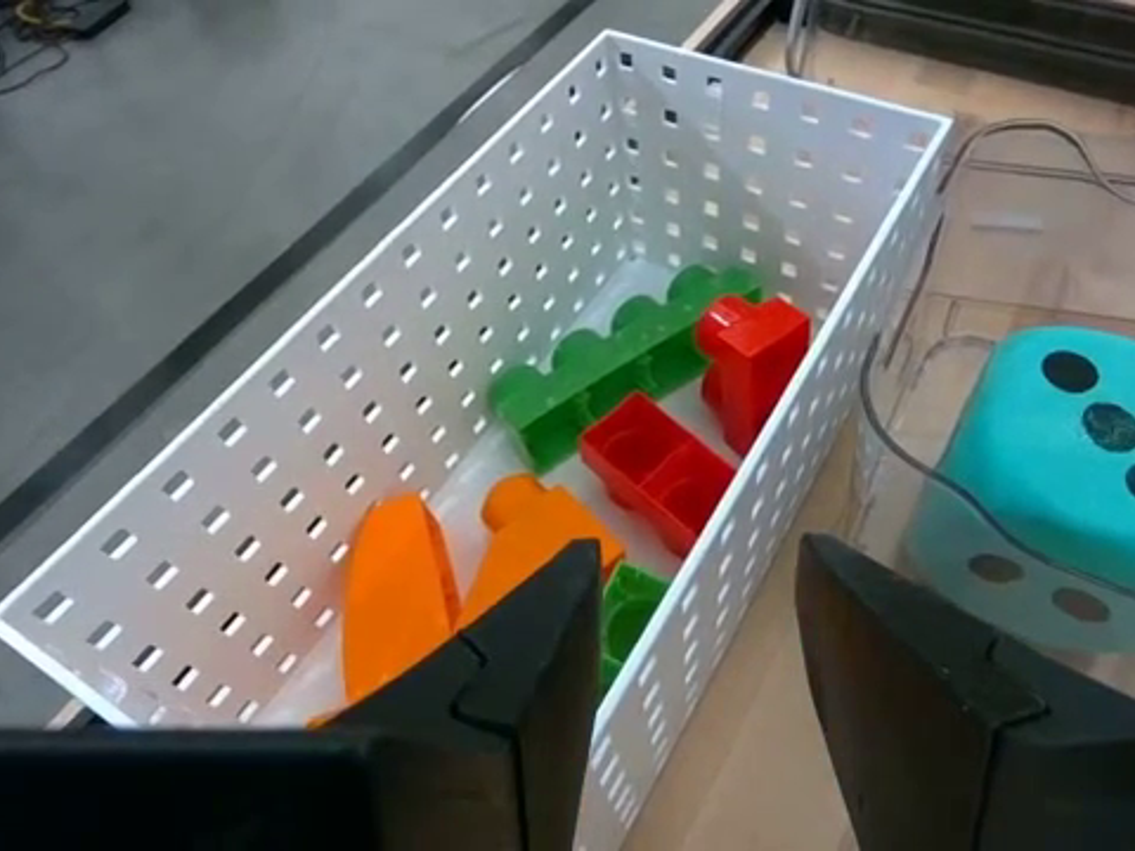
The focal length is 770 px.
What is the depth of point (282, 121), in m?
1.965
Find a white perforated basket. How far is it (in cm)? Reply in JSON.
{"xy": [679, 161], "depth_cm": 33.4}
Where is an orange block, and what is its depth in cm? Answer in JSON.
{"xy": [400, 582], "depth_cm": 27.0}
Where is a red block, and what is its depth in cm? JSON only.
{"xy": [667, 476], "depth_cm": 28.1}
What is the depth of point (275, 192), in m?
1.809
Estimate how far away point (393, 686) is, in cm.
6.4
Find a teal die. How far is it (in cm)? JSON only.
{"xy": [1098, 452], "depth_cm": 22.7}
